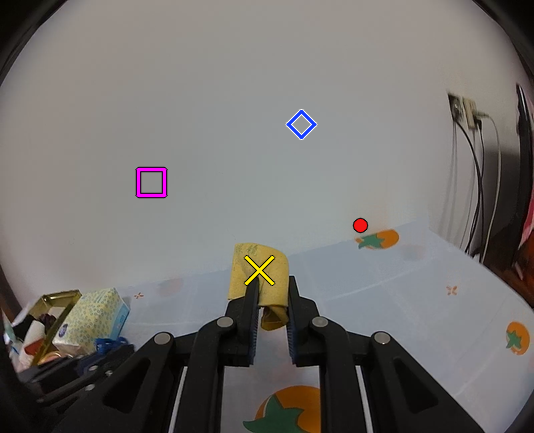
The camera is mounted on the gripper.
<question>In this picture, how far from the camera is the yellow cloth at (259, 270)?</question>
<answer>124mm.</answer>
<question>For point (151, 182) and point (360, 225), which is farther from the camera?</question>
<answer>Point (360, 225).</answer>
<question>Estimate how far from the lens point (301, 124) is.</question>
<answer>262mm.</answer>
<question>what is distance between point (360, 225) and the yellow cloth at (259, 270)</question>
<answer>275mm.</answer>
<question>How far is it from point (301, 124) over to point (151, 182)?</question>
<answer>238mm.</answer>
